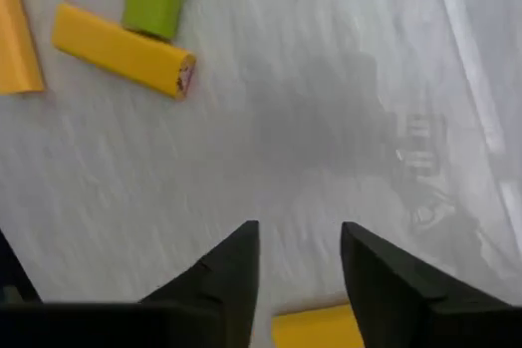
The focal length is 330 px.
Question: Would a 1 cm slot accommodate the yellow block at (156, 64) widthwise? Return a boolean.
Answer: false

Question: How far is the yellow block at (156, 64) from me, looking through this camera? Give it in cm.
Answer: The depth is 16.7 cm.

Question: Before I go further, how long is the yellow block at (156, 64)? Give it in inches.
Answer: I'd say 3.1 in.

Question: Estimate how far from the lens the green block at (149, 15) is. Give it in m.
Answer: I'd estimate 0.160 m.

